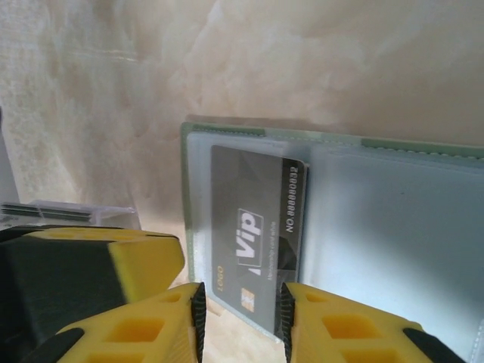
the dark grey credit card near [253, 219] lateral displacement from the jaws ... Right 5 mm.
the dark grey credit card near [253, 219] offset from fingertips along pointing direction ... 46 mm.
